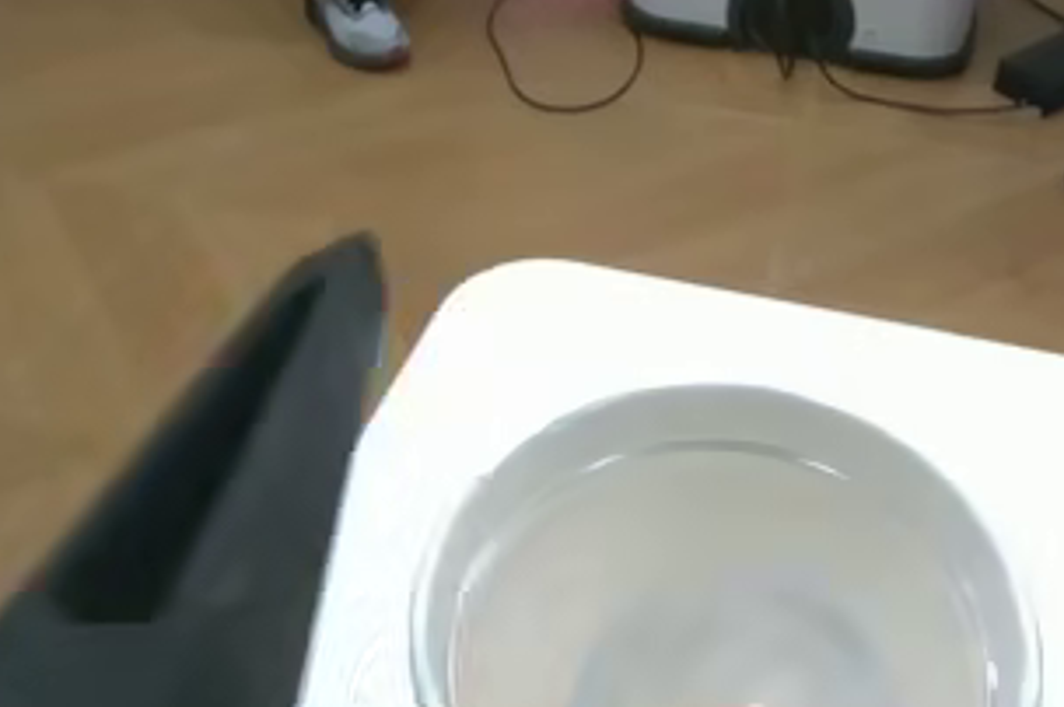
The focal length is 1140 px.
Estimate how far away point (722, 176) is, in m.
1.594
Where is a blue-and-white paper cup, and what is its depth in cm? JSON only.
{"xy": [726, 642], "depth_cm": 14.8}
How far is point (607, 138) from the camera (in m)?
1.646
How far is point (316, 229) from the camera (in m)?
1.455
